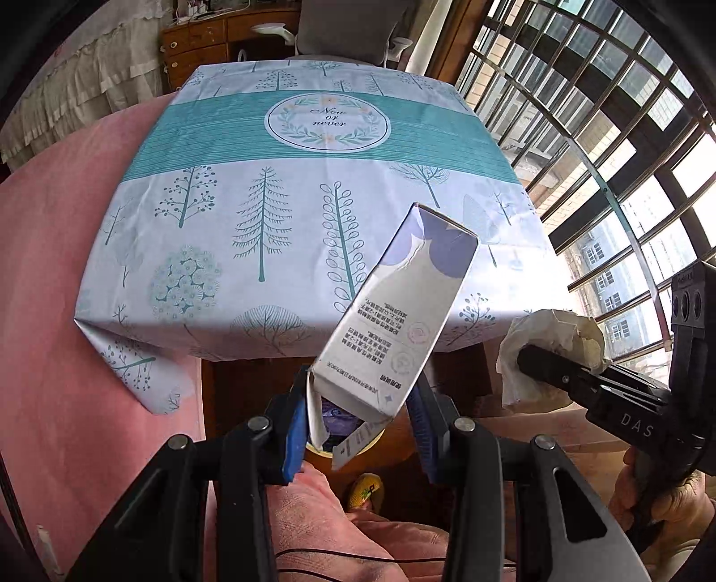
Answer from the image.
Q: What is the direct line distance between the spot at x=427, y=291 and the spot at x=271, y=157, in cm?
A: 31.3 centimetres or so.
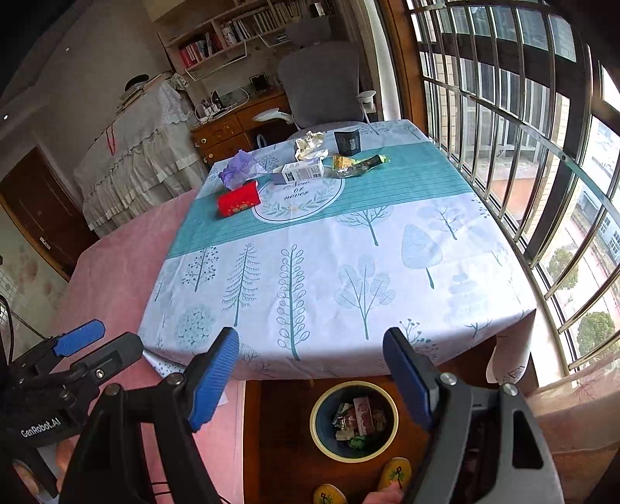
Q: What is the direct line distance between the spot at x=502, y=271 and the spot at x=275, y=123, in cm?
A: 158.6 centimetres or so.
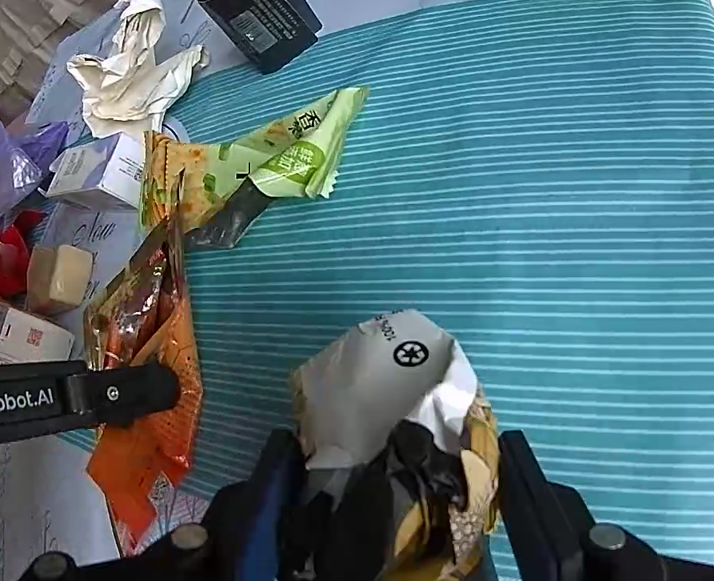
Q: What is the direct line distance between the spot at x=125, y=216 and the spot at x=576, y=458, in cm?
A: 26.6 centimetres or so.
